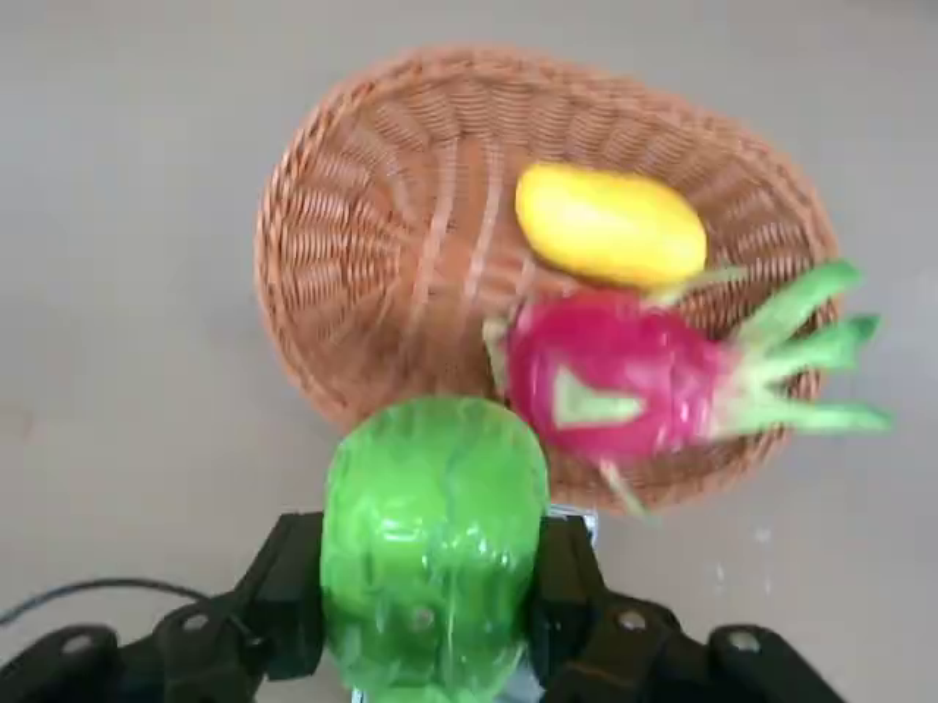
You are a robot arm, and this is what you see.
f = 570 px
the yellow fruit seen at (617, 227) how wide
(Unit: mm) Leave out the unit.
61
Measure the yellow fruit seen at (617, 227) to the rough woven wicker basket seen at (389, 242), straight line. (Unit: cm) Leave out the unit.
15.1
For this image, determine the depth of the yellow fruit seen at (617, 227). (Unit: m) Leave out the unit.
0.321
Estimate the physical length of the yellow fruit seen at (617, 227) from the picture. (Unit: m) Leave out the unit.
0.111
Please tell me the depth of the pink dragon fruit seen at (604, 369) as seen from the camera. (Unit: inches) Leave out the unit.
11.1
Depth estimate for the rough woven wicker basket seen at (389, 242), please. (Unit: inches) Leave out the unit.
15.0
